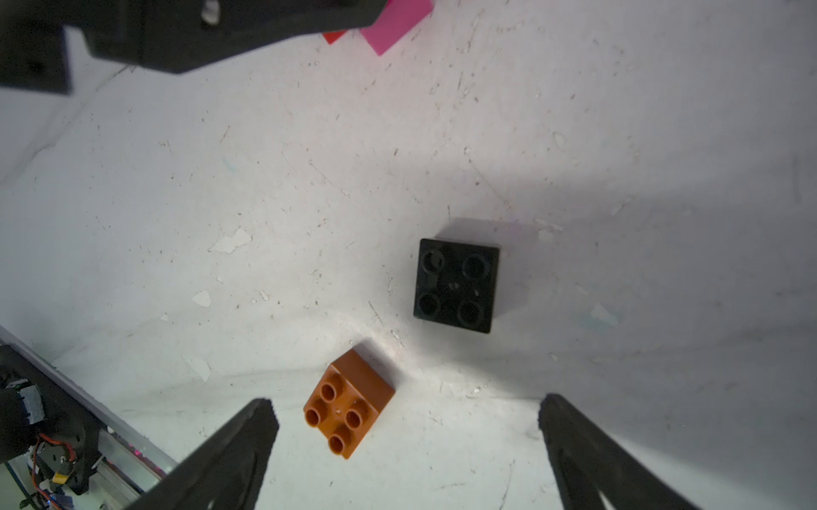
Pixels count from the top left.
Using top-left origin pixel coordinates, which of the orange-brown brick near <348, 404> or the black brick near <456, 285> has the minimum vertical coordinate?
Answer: the black brick
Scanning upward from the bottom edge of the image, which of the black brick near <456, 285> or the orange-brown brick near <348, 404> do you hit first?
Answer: the orange-brown brick
